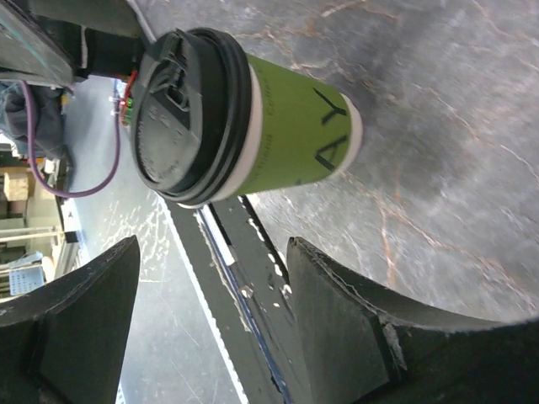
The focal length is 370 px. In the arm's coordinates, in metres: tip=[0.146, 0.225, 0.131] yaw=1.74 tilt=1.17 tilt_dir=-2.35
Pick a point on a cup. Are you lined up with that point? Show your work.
Cup: at (246, 128)
Spot straight below the gripper: (380, 225)
Error right in the picture: about -0.001 m
Error up in the picture: about 0.049 m
Picture right, in the arm's axes = (cos(yaw), sin(yaw)) = (cos(1.74), sin(1.74)) = (-0.168, 0.986)
Picture up, in the arm's axes = (-sin(yaw), cos(yaw)) = (-0.986, -0.168)
Move = error right * picture right + error up * picture up = -0.001 * (-0.168, 0.986) + 0.049 * (-0.986, -0.168) = (-0.048, -0.009) m
Goal = tip + move = (0.146, 0.225) + (-0.048, -0.009) = (0.098, 0.216) m
Length of the move = sqrt((-0.048)^2 + (-0.009)^2) = 0.049 m
Lined up (within 0.02 m)? 0.049 >= 0.02, so no
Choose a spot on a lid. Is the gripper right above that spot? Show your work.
Lid: at (179, 87)
Spot straight below the gripper: (380, 225)
Error right in the picture: about -0.034 m
Error up in the picture: about 0.072 m
Picture right, in the arm's axes = (cos(yaw), sin(yaw)) = (cos(1.74), sin(1.74)) = (-0.168, 0.986)
Picture up, in the arm's axes = (-sin(yaw), cos(yaw)) = (-0.986, -0.168)
Move = error right * picture right + error up * picture up = -0.034 * (-0.168, 0.986) + 0.072 * (-0.986, -0.168) = (-0.065, -0.046) m
Goal = tip + move = (0.146, 0.225) + (-0.065, -0.046) = (0.081, 0.179) m
Length of the move = sqrt((-0.065)^2 + (-0.046)^2) = 0.080 m
Lined up (within 0.02 m)? 0.080 >= 0.02, so no
